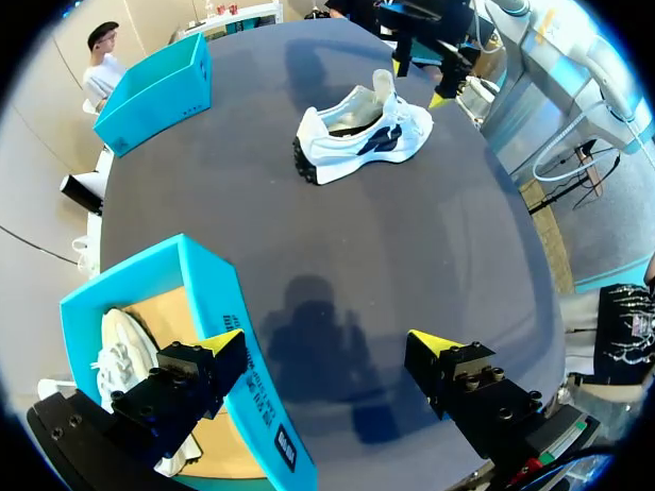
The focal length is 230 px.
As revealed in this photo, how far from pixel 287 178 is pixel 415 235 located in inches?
9.12

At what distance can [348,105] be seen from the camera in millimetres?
312

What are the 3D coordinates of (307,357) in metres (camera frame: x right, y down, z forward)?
(-0.027, 0.156, 0.285)

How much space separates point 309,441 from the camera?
242 millimetres

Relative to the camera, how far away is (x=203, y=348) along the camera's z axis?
0.251 feet

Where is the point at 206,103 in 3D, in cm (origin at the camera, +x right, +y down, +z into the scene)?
(-29.0, -34.3, 40.5)

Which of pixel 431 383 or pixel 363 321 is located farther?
pixel 363 321

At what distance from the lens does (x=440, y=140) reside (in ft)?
1.368

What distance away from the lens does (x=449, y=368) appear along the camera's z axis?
0.065m

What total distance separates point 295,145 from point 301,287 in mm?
219

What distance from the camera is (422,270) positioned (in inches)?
12.97

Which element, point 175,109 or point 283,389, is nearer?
point 283,389

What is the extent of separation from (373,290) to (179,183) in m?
0.402

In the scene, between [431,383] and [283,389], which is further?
[283,389]

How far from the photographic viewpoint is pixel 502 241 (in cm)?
35.4

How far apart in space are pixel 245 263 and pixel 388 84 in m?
0.357

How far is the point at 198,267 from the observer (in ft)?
0.635

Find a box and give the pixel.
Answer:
(161, 89)
